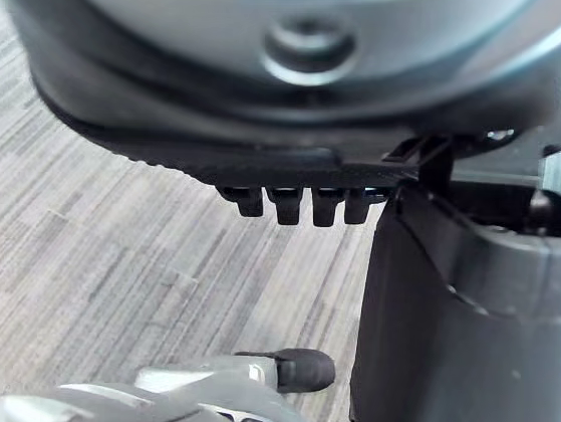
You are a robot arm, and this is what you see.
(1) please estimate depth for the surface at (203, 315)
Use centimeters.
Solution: It's roughly 54.6 cm from the lens.
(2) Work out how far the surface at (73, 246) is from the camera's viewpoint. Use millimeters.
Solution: About 584 mm.
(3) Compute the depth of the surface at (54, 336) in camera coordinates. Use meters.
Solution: That's 0.528 m.
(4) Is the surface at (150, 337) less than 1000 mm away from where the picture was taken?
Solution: Yes.
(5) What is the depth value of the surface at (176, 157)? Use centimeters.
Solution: It's roughly 6.6 cm from the lens.
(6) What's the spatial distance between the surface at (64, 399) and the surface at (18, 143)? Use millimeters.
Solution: Just about 742 mm.
